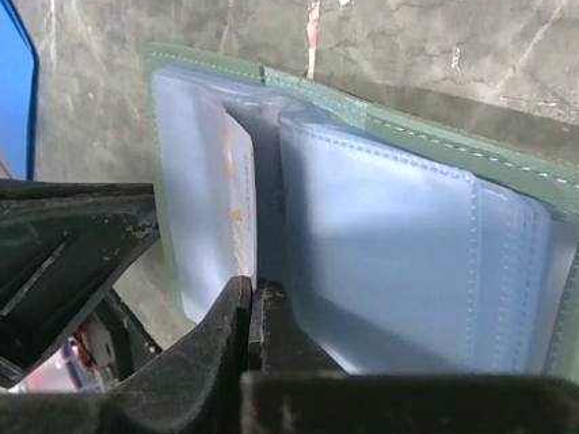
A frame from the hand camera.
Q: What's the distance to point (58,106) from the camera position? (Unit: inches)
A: About 12.3 in from the camera.
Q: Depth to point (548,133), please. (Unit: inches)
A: It's roughly 3.9 in from the lens.
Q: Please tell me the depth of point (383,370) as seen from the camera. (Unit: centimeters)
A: It's roughly 14.4 cm from the lens.
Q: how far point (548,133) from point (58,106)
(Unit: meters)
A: My estimate is 0.274 m.
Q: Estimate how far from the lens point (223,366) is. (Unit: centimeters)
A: About 8.9 cm.
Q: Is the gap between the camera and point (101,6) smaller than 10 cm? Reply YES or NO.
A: NO
